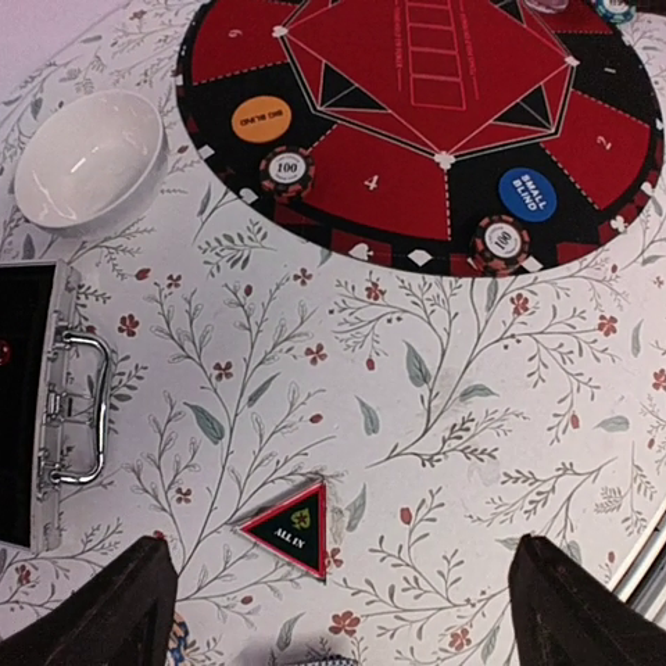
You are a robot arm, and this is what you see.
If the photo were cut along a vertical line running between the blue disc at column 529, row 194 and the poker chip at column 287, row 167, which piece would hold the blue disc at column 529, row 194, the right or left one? right
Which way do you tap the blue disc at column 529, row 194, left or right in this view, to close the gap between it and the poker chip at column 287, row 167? left
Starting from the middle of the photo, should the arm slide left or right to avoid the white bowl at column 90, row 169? right
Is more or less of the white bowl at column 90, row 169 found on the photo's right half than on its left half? less
